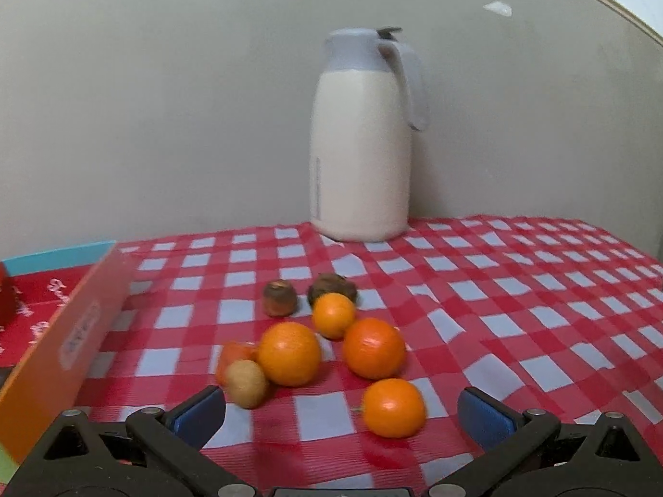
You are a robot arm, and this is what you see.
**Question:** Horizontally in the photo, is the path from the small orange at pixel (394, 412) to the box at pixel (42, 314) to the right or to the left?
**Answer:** left

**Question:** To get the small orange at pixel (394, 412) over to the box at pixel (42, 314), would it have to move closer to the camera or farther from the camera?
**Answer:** farther

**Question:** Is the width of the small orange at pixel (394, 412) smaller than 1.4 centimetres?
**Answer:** no

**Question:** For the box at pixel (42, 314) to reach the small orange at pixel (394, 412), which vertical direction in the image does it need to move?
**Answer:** down

